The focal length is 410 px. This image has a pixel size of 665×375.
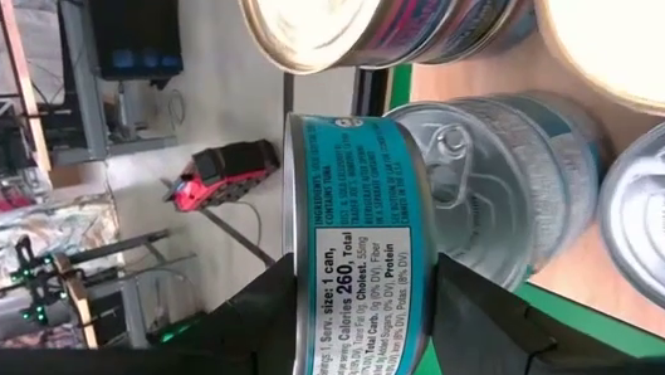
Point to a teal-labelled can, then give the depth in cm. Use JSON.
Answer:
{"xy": [358, 271], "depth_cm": 8.9}

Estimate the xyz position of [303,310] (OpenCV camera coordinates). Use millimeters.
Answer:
(-6, 27, 88)

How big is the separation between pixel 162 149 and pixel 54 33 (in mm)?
923

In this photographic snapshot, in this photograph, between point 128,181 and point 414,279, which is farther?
point 128,181

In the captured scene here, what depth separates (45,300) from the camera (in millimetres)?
2793

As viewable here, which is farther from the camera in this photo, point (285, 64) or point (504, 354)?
point (285, 64)

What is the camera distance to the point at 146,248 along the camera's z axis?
317.6 centimetres

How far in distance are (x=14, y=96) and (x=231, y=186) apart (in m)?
1.563

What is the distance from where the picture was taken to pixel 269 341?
0.065 meters

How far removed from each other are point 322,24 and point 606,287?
0.186m

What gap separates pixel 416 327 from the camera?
3.67 inches

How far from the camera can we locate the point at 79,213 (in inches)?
141.15

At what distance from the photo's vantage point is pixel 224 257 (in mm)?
2539

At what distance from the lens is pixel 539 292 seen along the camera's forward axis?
22.8 centimetres

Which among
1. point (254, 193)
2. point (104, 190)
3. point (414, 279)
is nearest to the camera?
point (414, 279)

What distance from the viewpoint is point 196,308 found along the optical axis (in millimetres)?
3089

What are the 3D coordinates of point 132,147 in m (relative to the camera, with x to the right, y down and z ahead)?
(-1.384, -0.273, 2.802)

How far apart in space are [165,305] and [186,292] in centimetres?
17.8
